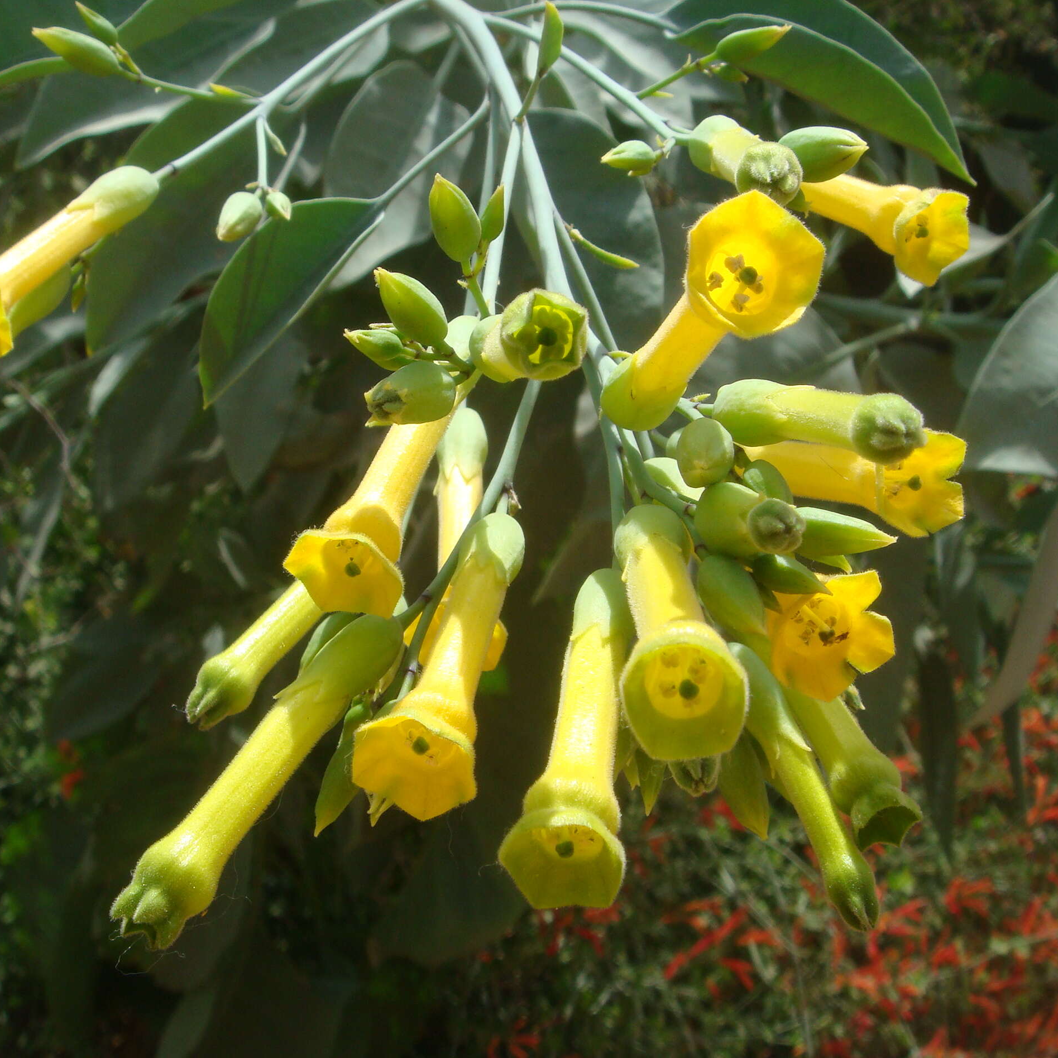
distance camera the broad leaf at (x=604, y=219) Around 0.181 m.
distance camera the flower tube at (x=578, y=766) Around 0.128 m.
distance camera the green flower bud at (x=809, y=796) Around 0.131 m.
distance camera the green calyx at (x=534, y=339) Around 0.127 m.
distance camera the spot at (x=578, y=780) Around 0.126 m.
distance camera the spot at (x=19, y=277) Around 0.168 m.
